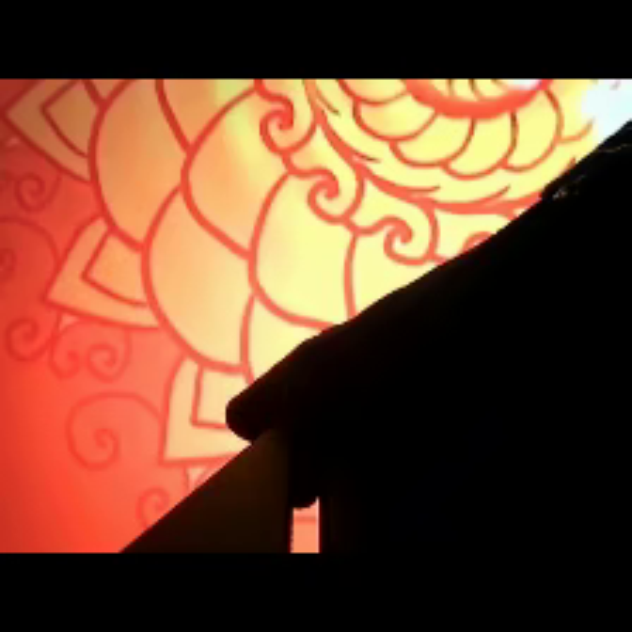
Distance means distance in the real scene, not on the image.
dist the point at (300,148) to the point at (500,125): 98 mm
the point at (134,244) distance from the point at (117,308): 35 mm
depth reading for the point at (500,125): 322 mm
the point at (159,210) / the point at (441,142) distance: 147 mm
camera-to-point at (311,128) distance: 347 mm
